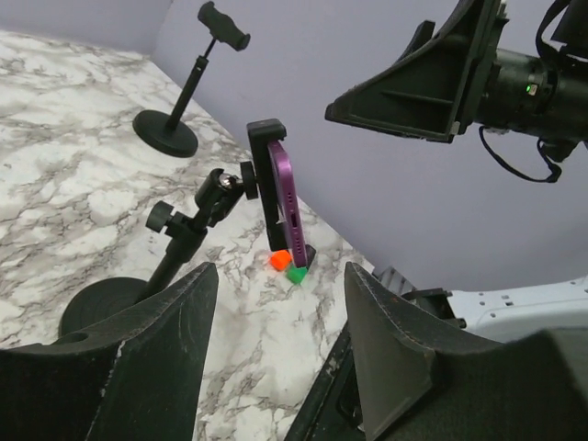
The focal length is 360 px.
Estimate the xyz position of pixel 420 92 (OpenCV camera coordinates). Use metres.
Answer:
(0.084, -0.091, 0.245)

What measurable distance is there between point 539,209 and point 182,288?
0.706 m

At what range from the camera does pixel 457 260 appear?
2.367 feet

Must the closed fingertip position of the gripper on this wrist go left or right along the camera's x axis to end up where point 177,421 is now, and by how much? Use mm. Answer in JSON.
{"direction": "left", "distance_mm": 26}

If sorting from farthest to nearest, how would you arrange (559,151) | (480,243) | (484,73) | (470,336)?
1. (480,243)
2. (559,151)
3. (484,73)
4. (470,336)

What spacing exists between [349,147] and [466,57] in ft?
1.656

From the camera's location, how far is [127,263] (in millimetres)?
397

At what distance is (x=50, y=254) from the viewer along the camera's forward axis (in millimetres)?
350

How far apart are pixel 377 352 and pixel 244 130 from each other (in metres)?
0.773

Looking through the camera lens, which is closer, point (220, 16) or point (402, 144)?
point (220, 16)

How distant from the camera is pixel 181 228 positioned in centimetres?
26.8

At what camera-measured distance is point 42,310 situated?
311 millimetres

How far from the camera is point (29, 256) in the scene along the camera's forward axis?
13.26 inches

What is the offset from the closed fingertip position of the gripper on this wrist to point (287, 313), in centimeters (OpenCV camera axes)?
(-0.7, 10.3, 34.5)

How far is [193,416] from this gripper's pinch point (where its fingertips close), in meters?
0.061

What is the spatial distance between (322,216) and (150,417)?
2.380ft

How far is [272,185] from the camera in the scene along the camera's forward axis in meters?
0.237

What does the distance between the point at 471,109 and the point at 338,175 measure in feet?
1.675

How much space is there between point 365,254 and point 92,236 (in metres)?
0.547

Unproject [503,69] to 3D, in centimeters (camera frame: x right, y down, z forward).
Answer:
(14.6, -11.0, 25.2)

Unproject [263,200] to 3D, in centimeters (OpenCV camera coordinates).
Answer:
(-2.3, -1.6, 24.2)

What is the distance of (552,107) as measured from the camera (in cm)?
25.9

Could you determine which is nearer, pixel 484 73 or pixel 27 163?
pixel 484 73

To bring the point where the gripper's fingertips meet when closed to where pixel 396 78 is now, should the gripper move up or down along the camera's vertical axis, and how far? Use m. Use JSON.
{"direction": "up", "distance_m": 0.119}

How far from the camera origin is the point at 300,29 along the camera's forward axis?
2.307 ft

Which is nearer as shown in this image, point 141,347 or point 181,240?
point 141,347

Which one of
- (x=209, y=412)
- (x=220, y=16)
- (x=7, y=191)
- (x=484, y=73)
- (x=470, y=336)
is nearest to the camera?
(x=470, y=336)
